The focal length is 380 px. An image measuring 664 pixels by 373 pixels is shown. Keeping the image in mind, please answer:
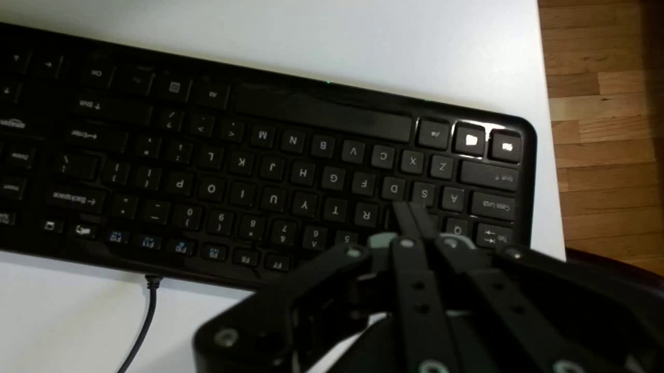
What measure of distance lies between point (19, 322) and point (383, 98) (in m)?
0.27

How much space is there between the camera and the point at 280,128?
0.785ft

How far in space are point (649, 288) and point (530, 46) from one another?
210 millimetres

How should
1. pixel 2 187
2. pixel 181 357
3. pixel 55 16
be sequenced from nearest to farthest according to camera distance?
pixel 181 357
pixel 2 187
pixel 55 16

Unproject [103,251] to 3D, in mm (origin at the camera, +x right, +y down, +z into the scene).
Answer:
(-135, 37, 223)

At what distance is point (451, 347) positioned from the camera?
0.07 m

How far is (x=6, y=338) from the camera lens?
0.779 ft

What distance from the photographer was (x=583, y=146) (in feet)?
3.28

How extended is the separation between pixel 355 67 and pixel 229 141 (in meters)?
0.10

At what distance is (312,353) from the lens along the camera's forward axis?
105 millimetres

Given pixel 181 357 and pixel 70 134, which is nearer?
pixel 181 357

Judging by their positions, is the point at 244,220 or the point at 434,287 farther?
the point at 244,220

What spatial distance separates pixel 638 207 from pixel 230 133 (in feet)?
3.77

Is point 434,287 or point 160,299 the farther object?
point 160,299

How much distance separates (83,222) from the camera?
22.4 cm

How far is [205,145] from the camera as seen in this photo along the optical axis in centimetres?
23.3

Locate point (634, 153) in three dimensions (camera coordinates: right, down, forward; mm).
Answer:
(790, -91, 1003)

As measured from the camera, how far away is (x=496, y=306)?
0.09 m

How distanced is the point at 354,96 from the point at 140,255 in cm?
16.2

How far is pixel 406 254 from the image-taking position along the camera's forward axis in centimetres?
12.1

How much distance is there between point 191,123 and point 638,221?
46.07 inches

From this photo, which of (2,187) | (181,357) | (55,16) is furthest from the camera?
(55,16)

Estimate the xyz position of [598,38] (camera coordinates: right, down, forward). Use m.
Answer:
(0.707, -0.403, 1.020)
